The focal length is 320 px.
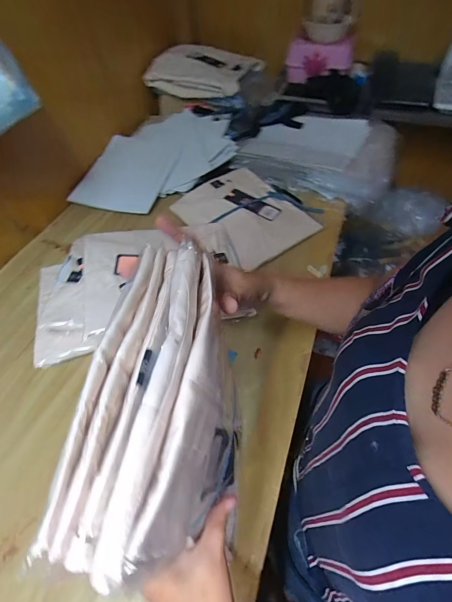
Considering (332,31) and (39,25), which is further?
(332,31)

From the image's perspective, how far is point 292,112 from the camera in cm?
84.3

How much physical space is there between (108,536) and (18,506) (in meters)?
0.33

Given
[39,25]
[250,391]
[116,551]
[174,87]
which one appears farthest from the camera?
[174,87]

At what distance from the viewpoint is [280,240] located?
0.62 m

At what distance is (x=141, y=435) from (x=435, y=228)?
969mm

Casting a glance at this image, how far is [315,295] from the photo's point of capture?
0.38 meters

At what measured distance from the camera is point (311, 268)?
586 mm

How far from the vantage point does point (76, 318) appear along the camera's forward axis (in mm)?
487

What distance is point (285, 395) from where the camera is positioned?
0.45 m

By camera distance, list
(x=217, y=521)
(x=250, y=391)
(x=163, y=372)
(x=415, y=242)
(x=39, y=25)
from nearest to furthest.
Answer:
(x=163, y=372)
(x=217, y=521)
(x=250, y=391)
(x=39, y=25)
(x=415, y=242)

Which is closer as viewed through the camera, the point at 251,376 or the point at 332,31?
the point at 251,376

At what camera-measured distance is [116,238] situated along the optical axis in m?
0.55

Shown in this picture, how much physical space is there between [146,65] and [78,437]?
1.02 m

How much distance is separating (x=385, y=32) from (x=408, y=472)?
43.18 inches

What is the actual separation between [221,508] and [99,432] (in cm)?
12.9

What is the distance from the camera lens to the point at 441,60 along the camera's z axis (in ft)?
2.63

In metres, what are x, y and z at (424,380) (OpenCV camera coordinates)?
(0.130, 0.052, 0.208)

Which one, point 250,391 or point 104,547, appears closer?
point 104,547

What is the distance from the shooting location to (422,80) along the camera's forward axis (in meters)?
0.81

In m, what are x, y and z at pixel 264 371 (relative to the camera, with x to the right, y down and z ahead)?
(0.057, 0.106, 0.474)

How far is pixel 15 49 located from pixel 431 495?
960 millimetres

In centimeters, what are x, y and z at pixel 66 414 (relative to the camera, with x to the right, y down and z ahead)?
(-22.6, 16.0, 44.8)
